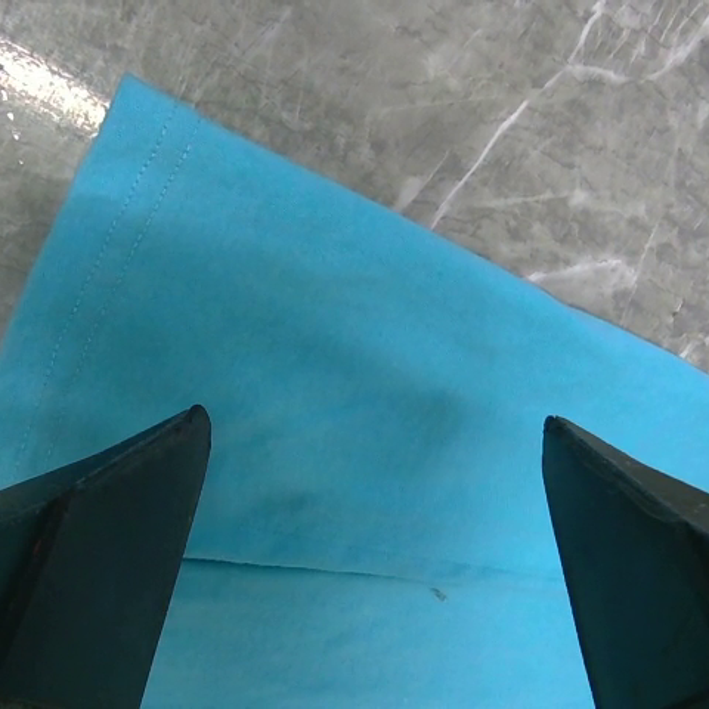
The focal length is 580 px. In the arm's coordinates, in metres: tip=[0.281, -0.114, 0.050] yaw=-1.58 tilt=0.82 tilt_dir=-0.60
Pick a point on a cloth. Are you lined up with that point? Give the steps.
Cloth: pixel (377, 375)
Where the gripper would land if lowered straight down: (317, 391)
Error right in the image ~ 0.020 m
Error up in the image ~ 0.002 m
Image right, in the arm's axes = (cos(yaw), sin(yaw)) = (cos(-1.58), sin(-1.58)) = (-0.009, -1.000)
Image up, in the arm's axes = (-sin(yaw), cos(yaw)) = (1.000, -0.009)
Move = error right * image right + error up * image up = 0.020 * (-0.009, -1.000) + 0.002 * (1.000, -0.009) = (0.002, -0.020) m
Goal = tip + move = (0.281, -0.114) + (0.002, -0.020) = (0.283, -0.134) m
Length of the move = sqrt(0.002**2 + (-0.020)**2) = 0.02010 m
Lined up (within 0.02 m)? 0.02010 >= 0.02, so no
